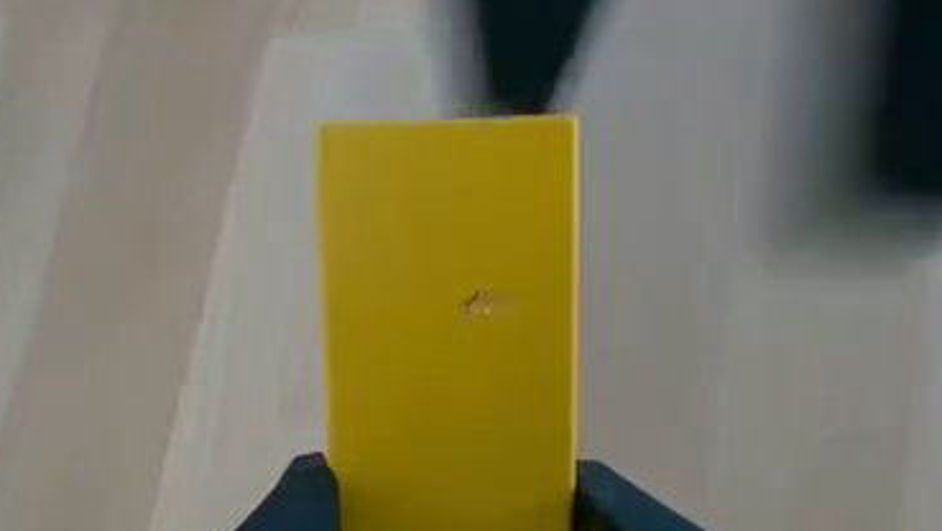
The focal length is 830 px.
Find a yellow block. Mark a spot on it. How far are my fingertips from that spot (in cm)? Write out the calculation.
Where the fingertips would meet: at (454, 508), depth ≈ 11.0 cm
Yellow block: at (448, 192), depth ≈ 9.1 cm
Ahead = object depth - fingertip depth = 9.1 - 11.0 = -1.9 cm
Right of the fingertips ≈ -0.2 cm
Down from the fingertips ≈ -3.8 cm
Total distance = √(ahead² + right² + down²) = √((-1.9)² + (-0.2)² + (-3.8)²) = 4.3 cm
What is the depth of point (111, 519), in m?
0.233
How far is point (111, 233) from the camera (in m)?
0.247
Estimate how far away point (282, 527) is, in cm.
8.4
